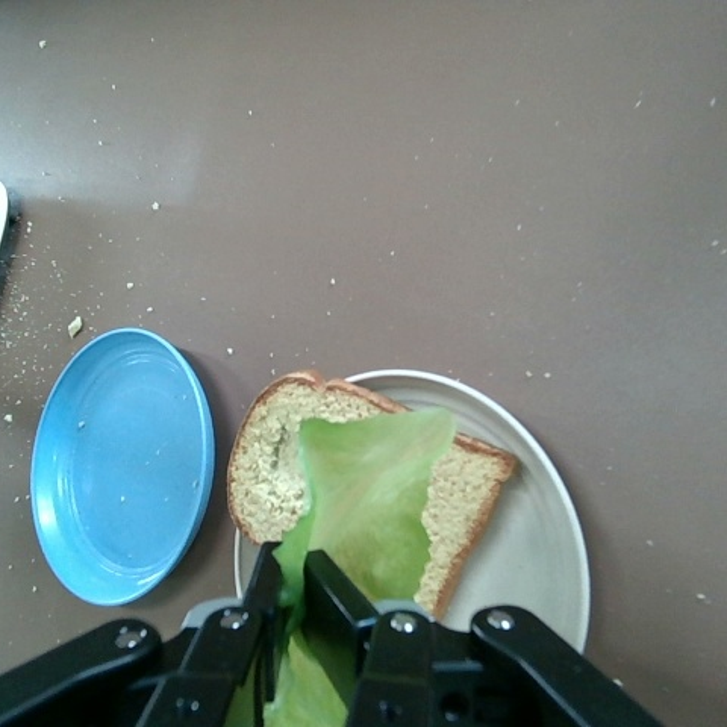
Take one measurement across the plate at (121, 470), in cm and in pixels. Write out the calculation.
Physical size: about 19.7 cm
Edges: (121, 329), (121, 603)
Size in pixels = 603 - 329 = 274 px
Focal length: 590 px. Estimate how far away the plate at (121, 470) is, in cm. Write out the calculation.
Depth = focal length * physical size / size in pixels = 590 * 19.7 / 274 = 42.4 cm
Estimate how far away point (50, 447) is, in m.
0.48
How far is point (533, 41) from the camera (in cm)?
33.3
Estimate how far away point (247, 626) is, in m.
0.12
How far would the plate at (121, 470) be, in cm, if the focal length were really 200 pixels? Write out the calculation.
Depth = focal length * physical size / size in pixels = 200 * 19.7 / 274 = 14.4 cm
